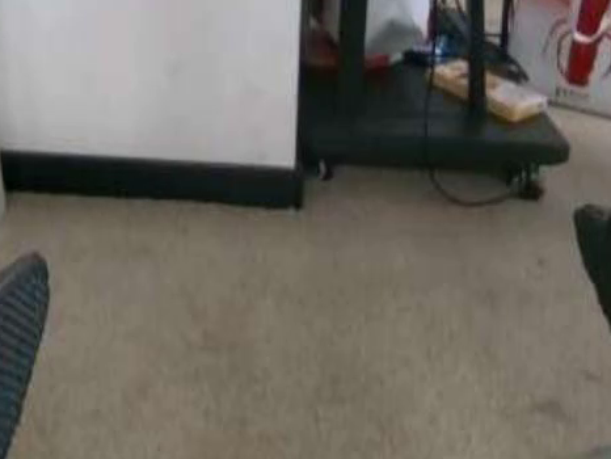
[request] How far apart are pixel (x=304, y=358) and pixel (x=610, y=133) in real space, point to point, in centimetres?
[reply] Around 82.8 cm, point to point.
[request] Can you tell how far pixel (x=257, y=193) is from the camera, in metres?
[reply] 0.914 m or so.
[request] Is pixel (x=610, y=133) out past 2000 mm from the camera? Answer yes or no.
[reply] No
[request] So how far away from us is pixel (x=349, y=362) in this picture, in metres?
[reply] 0.689 m, roughly.
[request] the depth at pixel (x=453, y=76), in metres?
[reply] About 1.107 m.
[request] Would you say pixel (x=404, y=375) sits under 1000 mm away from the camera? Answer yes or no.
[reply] Yes
